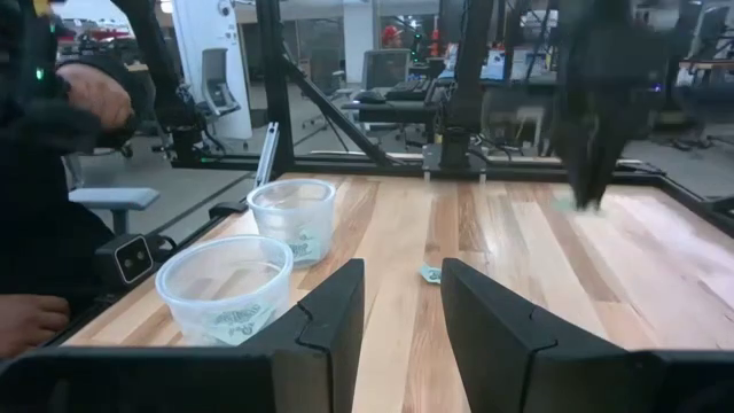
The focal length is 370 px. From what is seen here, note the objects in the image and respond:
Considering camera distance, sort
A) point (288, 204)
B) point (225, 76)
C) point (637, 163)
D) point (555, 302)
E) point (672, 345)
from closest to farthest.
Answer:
point (672, 345) → point (555, 302) → point (288, 204) → point (637, 163) → point (225, 76)

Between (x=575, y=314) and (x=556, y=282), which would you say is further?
(x=556, y=282)

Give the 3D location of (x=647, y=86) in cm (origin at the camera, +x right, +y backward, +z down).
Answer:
(20.6, -27.1, -9.0)

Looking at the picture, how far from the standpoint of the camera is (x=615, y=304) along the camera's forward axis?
0.374 metres

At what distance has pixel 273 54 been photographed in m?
0.709

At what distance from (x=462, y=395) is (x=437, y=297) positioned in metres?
0.122

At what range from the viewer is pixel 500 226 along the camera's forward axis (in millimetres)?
546

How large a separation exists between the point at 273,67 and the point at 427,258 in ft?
1.621

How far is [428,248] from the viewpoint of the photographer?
0.491m

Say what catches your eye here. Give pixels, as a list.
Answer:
- packet (570, 203)

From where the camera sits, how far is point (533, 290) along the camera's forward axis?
1.312 feet

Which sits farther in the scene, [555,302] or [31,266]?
[31,266]

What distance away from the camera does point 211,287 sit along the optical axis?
1.116ft

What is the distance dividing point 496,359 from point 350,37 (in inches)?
164.60

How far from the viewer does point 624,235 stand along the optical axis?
0.506 metres

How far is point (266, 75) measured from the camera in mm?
726

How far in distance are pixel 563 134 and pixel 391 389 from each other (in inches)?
9.90

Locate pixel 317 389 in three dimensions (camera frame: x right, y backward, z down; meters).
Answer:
(-0.007, -0.054, 0.026)
